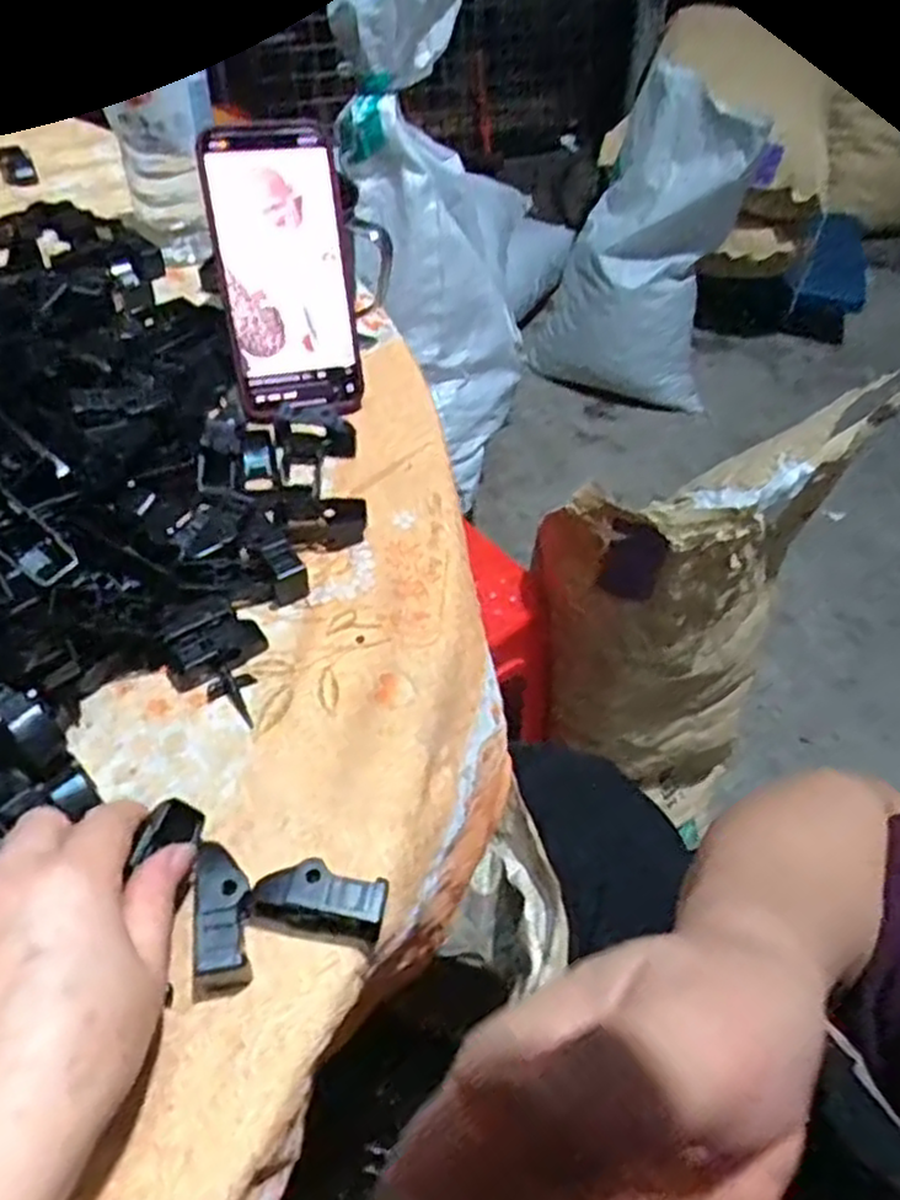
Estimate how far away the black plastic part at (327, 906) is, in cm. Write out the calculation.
Opposite edges: (254, 884), (383, 917)
Physical size across the view ≈ 5.1 cm
Apparent size = √((383 - 254)² + (917 - 884)²) = 133 px
Focal length ≈ 810 px
Depth = focal length · physical size / apparent size = 810 · 5.1 / 133 = 31.1 cm
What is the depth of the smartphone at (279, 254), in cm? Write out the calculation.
Opposite edges: (260, 122), (311, 406)
Physical size across the view ≈ 16.9 cm
Apparent size = √((311 - 260)² + (406 - 122)²) = 289 px
Depth = focal length · physical size / apparent size = 810 · 16.9 / 289 = 47.4 cm
